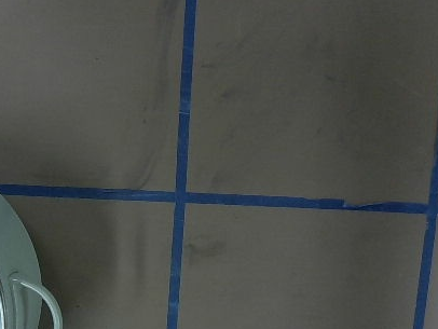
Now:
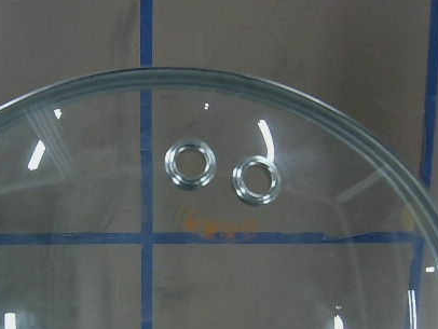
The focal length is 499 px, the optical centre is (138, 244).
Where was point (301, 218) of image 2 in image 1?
[324, 184]
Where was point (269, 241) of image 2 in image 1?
[293, 205]
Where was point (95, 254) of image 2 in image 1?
[131, 209]
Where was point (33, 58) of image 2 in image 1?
[86, 25]
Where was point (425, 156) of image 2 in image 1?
out of view
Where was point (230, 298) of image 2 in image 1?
[254, 258]
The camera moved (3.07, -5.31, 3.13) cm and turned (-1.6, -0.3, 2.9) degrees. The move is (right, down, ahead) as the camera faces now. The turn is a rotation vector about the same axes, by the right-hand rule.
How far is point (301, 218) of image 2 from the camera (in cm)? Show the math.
Match in image 1: (324, 184)
Lens distortion: small
With the camera's turn undone = (324, 184) rotated by (1.6, 0.3, -2.9) degrees = (324, 160)
Shift in y = 160 - 218 = -58 px
Pixels from centre = 160 - 244 = -84 px
Depth = (focal length · move down - pixels from centre · move ahead) / shift = (499 · (-5.31) - (-84) · 3.13) / (-58) = (-2649.69 - (-262.92)) / (-58) = -2386.77 / (-58) = 41.2 cm
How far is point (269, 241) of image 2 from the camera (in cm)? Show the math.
Match in image 1: (293, 205)
Lens distortion: small
With the camera's turn undone = (293, 205) rotated by (1.6, 0.3, -2.9) degrees = (294, 183)
Shift in y = 183 - 241 = -58 px
Pixels from centre = 183 - 244 = -61 px
Depth = (focal length · move down - pixels from centre · move ahead) / shift = (499 · (-5.31) - (-61) · 3.13) / (-58) = (-2649.69 - (-190.93)) / (-58) = -2458.76 / (-58) = 42.4 cm
